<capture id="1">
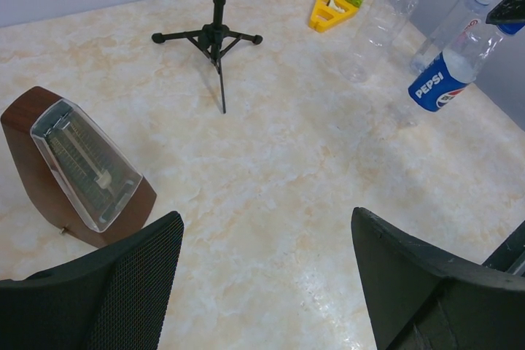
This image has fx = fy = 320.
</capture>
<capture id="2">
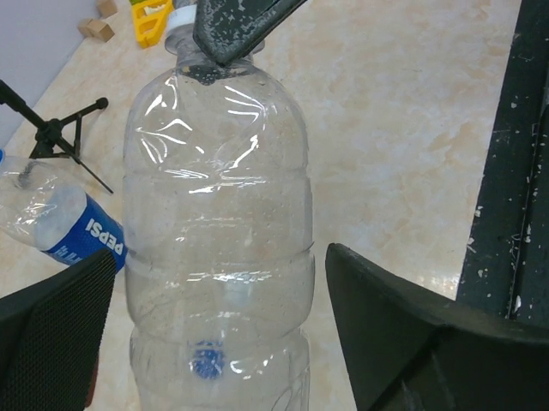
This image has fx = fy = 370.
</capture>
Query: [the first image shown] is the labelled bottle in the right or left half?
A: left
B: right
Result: B
